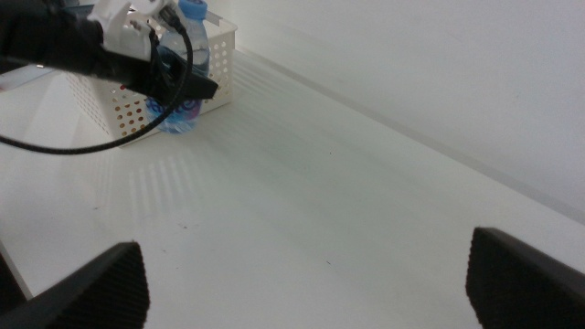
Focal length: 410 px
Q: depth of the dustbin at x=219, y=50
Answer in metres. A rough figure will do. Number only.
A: 0.72
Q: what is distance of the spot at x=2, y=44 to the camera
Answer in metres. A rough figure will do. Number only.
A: 0.33
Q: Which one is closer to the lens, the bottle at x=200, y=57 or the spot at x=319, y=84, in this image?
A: bottle at x=200, y=57
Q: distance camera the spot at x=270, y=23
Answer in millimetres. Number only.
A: 942
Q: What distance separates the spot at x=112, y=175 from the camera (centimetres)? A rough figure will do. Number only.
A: 63
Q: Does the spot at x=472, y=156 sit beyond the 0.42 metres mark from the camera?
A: Yes
